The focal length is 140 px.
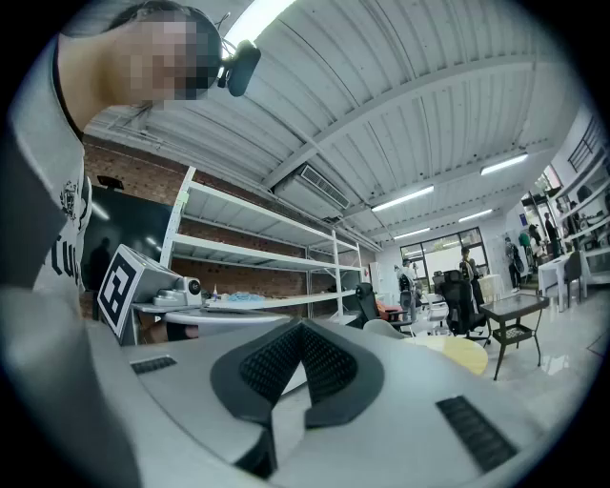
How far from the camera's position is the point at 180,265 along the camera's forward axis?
1089mm

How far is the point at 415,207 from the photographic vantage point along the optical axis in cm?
304.1

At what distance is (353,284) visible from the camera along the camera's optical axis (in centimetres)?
266.4

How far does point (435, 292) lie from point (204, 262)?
19.394 ft

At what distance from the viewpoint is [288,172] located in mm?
1799

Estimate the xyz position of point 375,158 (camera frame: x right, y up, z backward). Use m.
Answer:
(1.009, 1.208, -1.809)

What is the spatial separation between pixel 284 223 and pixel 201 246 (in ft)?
2.873

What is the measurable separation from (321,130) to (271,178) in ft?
3.116

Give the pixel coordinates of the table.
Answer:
[467,355]

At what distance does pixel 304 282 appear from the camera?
7.402 feet

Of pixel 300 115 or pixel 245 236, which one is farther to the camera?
pixel 245 236

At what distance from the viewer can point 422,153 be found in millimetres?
1601

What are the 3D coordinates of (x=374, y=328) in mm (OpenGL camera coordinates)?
(599, -763, -1081)

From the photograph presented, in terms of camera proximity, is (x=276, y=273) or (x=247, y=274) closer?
(x=247, y=274)

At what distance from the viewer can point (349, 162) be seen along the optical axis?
1902 mm

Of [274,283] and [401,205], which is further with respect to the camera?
[401,205]

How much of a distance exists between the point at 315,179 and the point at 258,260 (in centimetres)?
129.5

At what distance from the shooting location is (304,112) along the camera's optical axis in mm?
1214
